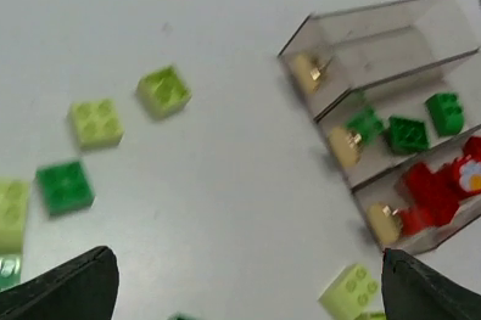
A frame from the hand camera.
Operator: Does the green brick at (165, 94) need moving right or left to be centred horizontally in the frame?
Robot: right
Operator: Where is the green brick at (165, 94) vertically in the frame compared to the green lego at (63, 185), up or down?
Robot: up
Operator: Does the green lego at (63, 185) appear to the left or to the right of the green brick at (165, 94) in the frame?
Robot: left
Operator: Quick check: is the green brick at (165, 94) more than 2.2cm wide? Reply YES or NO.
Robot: YES
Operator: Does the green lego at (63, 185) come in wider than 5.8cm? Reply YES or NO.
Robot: NO
